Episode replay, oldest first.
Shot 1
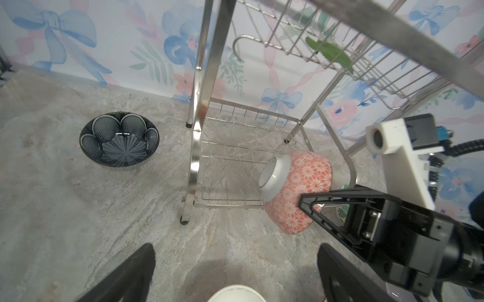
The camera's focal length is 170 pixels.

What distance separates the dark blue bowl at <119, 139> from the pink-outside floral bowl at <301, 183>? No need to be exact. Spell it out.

three hundred thirty-nine millimetres

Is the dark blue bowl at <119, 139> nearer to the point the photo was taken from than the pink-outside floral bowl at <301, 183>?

nope

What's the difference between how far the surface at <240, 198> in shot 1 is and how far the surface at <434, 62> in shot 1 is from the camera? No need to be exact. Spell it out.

two hundred fifty-six millimetres

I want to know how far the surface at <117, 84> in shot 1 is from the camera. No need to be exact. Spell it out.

four hundred fifty-one millimetres

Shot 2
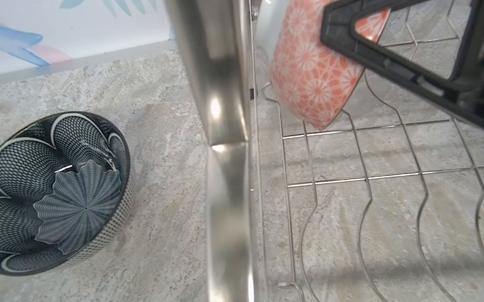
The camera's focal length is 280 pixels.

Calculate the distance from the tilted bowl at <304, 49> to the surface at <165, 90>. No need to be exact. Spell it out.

two hundred five millimetres

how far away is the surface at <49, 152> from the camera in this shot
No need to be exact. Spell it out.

two hundred thirty-six millimetres

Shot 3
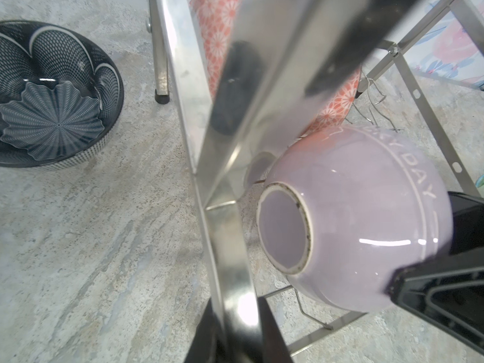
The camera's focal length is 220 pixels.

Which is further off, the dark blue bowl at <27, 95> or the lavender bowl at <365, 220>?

the dark blue bowl

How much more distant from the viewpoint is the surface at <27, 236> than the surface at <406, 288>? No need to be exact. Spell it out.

seventy-three millimetres

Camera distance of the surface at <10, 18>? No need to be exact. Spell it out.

two hundred twenty-six millimetres

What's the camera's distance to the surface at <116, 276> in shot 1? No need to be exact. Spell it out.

sixty-eight millimetres

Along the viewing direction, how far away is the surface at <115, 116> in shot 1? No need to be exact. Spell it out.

three hundred sixteen millimetres

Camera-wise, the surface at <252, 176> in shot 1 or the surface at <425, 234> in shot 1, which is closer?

the surface at <425, 234> in shot 1

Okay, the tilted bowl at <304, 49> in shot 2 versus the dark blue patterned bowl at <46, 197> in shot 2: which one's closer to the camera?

the tilted bowl

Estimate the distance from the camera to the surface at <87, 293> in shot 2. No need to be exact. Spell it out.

two hundred twelve millimetres

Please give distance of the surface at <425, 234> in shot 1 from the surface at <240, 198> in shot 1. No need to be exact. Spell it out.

two hundred eighty-three millimetres

